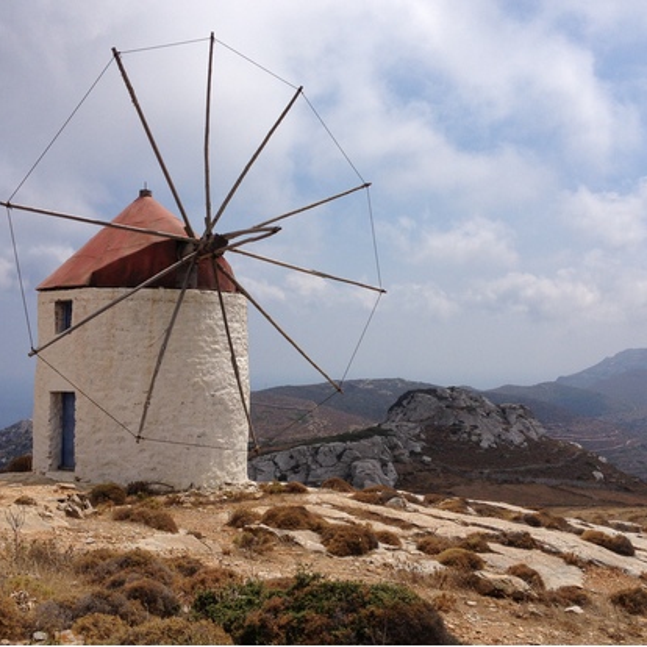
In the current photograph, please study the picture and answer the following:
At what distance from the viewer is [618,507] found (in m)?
35.1

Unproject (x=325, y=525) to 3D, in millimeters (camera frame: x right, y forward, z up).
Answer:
(50, 14777, -4088)

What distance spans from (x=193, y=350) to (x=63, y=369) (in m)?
3.51

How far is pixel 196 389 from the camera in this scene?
18574 mm

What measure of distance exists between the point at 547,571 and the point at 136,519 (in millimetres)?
8011

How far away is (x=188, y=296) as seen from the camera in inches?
739

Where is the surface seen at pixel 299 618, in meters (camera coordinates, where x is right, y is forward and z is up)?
(-0.28, 8.42, -3.37)

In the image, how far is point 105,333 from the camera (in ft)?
60.7

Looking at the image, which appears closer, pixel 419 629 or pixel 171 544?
pixel 419 629

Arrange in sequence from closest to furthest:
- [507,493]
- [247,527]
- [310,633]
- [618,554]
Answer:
[310,633] < [247,527] < [618,554] < [507,493]

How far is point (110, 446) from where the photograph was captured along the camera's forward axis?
18.4 metres

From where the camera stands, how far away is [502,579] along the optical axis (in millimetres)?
12299

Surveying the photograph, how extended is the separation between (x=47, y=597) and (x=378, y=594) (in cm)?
404

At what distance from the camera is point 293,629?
328 inches

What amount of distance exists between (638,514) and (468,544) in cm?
1989

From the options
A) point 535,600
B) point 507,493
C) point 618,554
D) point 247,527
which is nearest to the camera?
point 535,600

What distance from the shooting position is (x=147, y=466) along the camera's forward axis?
18.2 metres

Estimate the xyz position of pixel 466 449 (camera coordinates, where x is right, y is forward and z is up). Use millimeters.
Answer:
(9147, 46321, -8040)

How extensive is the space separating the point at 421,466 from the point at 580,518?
14.5 metres

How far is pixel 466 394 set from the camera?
174ft

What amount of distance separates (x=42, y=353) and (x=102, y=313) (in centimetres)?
238

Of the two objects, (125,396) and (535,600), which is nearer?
(535,600)

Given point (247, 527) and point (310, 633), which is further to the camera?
point (247, 527)
